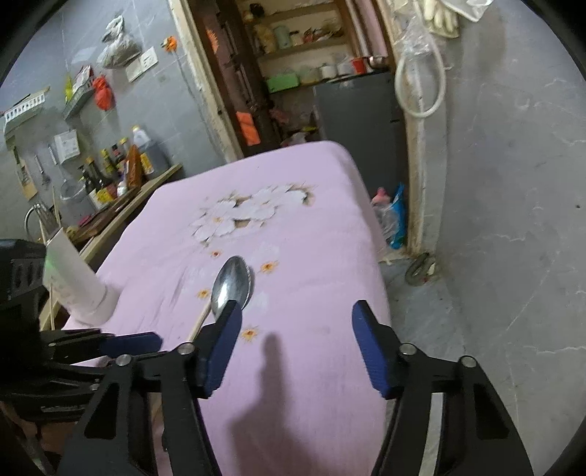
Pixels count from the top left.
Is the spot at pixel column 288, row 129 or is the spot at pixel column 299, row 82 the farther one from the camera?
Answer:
the spot at pixel column 288, row 129
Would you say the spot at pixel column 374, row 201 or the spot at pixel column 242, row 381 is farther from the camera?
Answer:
the spot at pixel column 374, row 201
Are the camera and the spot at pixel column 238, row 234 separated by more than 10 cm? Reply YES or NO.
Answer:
YES
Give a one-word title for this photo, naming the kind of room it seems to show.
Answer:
Kitchen
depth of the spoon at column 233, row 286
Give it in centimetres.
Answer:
approximately 17 cm
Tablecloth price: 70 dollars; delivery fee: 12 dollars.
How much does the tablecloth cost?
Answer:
The tablecloth costs 70 dollars.
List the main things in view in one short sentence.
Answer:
There is a table with a pink flowered cover, a spoon-like utensil, black gripper parts, bottles, shelves and a grey wall.
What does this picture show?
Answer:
A black gripper reaches over a table with a pink flowered cover, where a spoon-like utensil lies, with bottles and shelves in the background.
